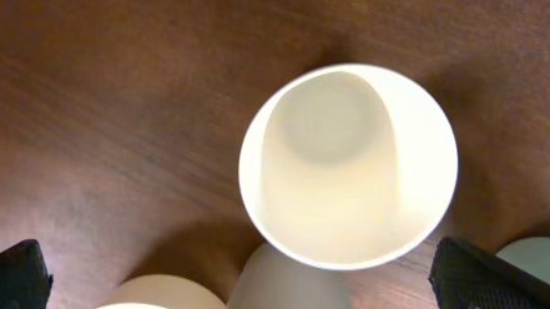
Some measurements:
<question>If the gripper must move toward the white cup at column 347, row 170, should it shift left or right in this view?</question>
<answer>right</answer>
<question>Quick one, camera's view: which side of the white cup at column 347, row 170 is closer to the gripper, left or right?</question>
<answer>left</answer>
